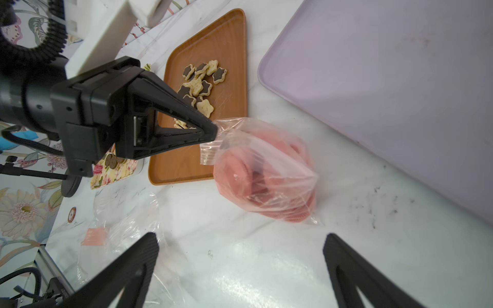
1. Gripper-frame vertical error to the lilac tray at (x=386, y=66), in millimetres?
78 up
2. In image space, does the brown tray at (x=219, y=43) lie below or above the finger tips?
above
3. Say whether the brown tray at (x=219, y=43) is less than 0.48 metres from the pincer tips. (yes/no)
yes
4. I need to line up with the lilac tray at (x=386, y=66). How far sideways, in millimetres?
152 right
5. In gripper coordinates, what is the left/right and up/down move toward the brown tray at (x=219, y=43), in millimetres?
45 left, 108 up
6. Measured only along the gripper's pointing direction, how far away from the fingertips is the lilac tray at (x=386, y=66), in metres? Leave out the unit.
0.137
